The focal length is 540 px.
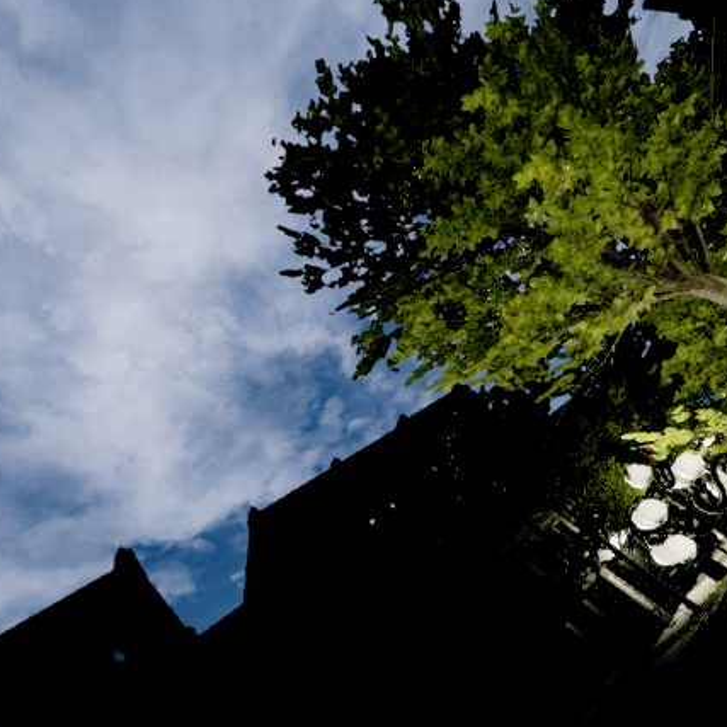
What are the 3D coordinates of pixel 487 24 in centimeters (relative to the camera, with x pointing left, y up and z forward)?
(-126, 356, 650)

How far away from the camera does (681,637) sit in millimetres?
18935

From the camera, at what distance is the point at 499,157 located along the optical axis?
257 inches

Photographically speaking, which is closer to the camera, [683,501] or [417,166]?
[683,501]

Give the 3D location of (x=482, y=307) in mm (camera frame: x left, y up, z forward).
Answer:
(-1377, 624, 6864)

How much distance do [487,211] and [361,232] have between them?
263cm

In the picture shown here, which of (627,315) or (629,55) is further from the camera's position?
(629,55)

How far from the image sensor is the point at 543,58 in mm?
6135

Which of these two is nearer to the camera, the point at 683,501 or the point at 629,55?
the point at 683,501

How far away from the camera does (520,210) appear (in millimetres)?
6767

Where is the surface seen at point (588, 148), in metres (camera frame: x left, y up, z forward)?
(-2.17, 2.07, 5.99)

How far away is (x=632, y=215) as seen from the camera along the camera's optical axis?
243 inches

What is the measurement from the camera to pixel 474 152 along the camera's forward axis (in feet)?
21.9

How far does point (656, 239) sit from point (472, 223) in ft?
6.18

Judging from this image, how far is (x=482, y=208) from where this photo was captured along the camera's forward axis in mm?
6844

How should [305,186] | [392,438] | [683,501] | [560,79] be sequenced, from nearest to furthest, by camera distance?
[683,501] < [560,79] < [305,186] < [392,438]

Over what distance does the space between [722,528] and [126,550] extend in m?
18.7

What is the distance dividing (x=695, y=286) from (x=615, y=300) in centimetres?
82

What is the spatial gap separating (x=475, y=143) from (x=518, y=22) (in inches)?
42.6

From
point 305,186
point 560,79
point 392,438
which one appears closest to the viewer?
point 560,79

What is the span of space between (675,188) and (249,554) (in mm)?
22130

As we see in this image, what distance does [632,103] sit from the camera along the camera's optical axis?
6290 mm

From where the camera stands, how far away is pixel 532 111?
633 centimetres
